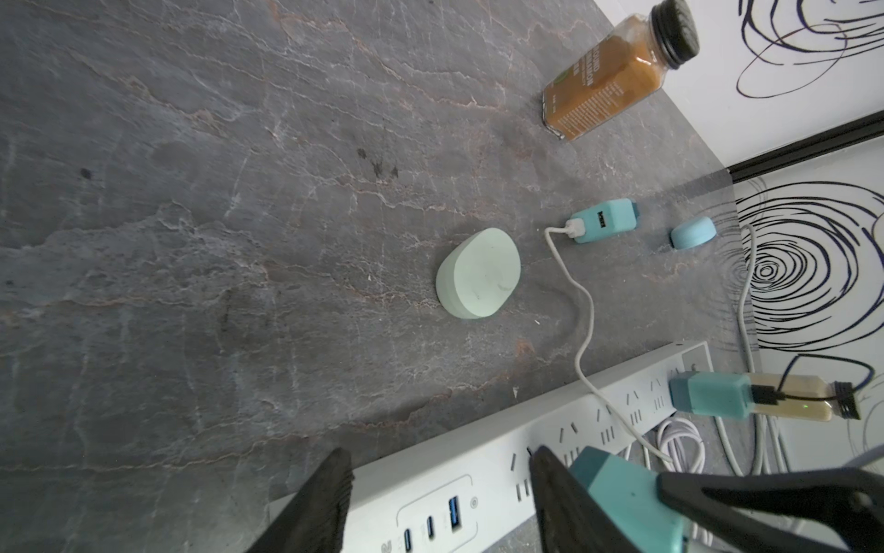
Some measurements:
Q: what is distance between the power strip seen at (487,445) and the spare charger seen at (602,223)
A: 19.6 cm
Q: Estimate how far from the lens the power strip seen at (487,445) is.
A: 15.4 cm
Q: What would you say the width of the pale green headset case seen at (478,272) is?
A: 4.3 cm
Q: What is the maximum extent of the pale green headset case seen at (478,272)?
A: 6.0 cm
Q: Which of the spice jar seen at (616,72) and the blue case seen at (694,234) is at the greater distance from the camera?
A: The blue case
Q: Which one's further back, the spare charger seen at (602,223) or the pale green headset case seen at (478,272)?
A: The spare charger
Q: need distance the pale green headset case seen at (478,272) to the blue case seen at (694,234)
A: 36.6 cm
